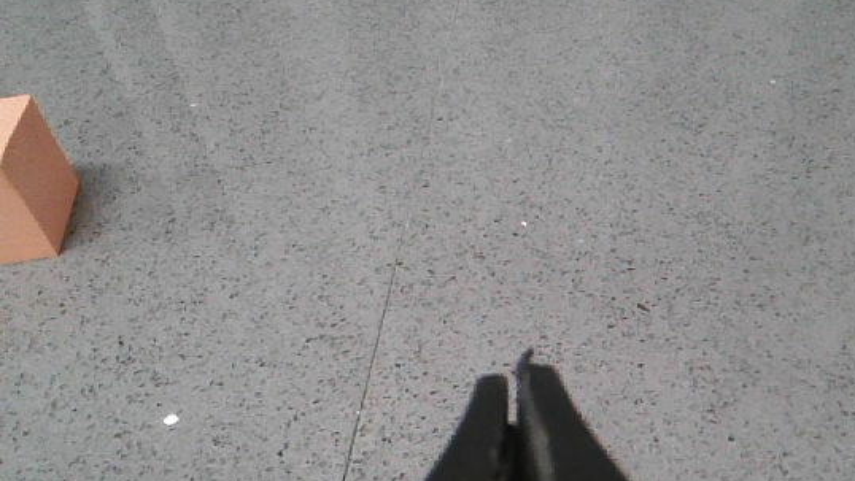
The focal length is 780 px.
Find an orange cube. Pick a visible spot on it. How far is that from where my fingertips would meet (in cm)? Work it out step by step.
Where the fingertips would meet: at (523, 429), depth ≈ 11.7 cm
Orange cube: at (27, 178), depth ≈ 38.9 cm
Ahead = object depth - fingertip depth = 38.9 - 11.7 = 27.2 cm
Right of the fingertips ≈ -23.7 cm
Down from the fingertips ≈ -5.0 cm
Total distance = sqrt(ahead^2 + right^2 + down^2) = sqrt(27.2^2 + (-23.7)^2 + (-5.0)^2) = 36.4 cm
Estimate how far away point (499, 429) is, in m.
0.094
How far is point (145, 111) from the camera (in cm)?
50.1
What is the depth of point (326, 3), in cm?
60.0
